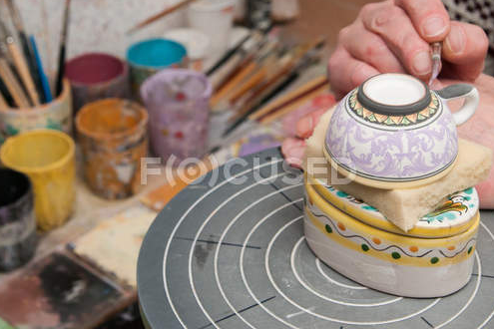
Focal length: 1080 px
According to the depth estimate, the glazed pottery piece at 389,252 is 61.9cm from the camera.
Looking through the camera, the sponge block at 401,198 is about 60.2cm away.
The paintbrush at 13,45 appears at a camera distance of 106.7cm.
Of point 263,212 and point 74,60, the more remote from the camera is point 74,60.
